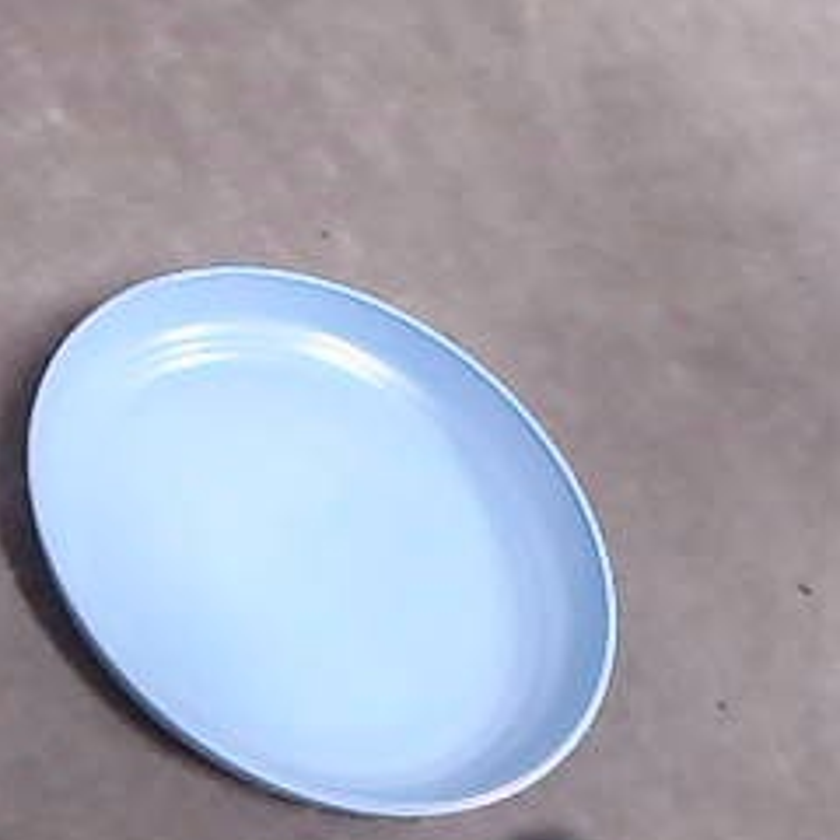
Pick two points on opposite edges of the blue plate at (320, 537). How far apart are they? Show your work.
Physical size: about 19.8 cm
Edges: (91, 314), (547, 769)
Apparent size = sqrt((547 - 91)^2 + (769 - 314)^2) = 644 px
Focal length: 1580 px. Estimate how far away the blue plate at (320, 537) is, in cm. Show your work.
Depth = focal length * physical size / apparent size = 1580 * 19.8 / 644 = 48.6 cm
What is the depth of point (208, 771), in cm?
44.9
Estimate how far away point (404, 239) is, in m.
0.626
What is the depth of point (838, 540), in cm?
62.8
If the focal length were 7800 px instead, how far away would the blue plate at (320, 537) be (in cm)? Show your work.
Depth = focal length * physical size / apparent size = 7800 * 19.8 / 644 = 239.8 cm
